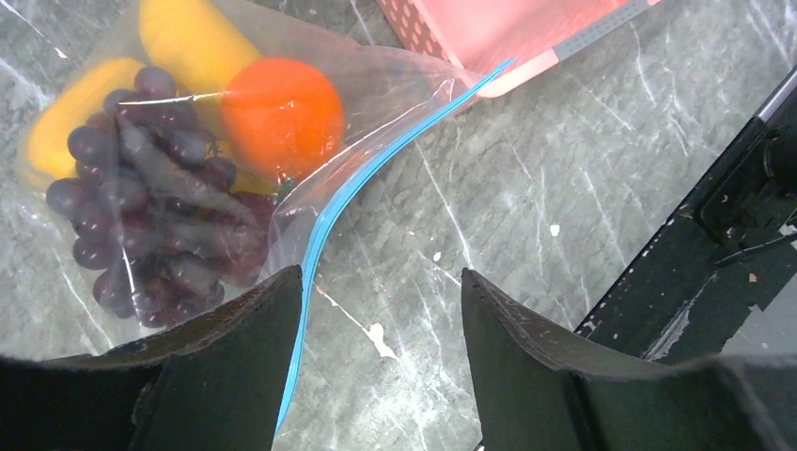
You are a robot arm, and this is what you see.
> The food @ (283, 117) — how wide is it in reality? No need to be exact. Reply in plain English.
To grasp the food @ (283, 117), the gripper must open about 71 millimetres.
> So how far away from us is the smooth teal-blue zipper strip in this picture? No need to be exact. Reply in plain English.
The smooth teal-blue zipper strip lies at roughly 173 millimetres from the camera.
> depth from camera for the matt pink perforated plastic basket
No need to be exact. Reply in plain English.
The camera sees the matt pink perforated plastic basket at a depth of 345 millimetres.
